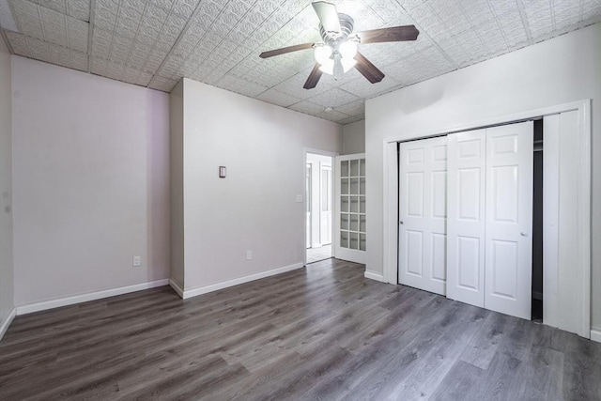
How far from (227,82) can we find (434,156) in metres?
2.83

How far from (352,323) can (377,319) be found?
28 cm

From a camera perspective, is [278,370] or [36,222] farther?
[36,222]

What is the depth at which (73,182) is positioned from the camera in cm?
298

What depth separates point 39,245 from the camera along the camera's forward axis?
9.20ft

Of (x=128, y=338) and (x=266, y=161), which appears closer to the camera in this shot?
(x=128, y=338)

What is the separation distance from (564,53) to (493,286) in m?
2.34

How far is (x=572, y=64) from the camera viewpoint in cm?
230

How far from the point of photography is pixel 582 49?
2242 mm

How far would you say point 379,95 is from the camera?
3697mm

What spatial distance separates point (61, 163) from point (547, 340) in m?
5.16

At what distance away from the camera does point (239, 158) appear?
3715 mm

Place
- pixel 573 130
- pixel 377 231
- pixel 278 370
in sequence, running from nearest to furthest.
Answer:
pixel 278 370, pixel 573 130, pixel 377 231

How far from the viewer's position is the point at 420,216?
3449mm

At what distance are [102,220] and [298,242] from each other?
109 inches

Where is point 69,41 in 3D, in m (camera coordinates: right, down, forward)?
(-2.21, -1.52, 2.45)

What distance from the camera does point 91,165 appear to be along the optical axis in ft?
10.1

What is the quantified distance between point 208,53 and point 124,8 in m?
0.77

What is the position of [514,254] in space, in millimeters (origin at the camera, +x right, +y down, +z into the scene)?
(2228, 558, 2678)

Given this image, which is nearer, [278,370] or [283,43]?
[278,370]

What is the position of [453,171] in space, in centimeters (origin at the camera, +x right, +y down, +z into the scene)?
(183, -35, 308)

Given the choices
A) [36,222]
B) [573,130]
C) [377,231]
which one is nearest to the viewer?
[573,130]

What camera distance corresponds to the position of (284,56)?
107 inches
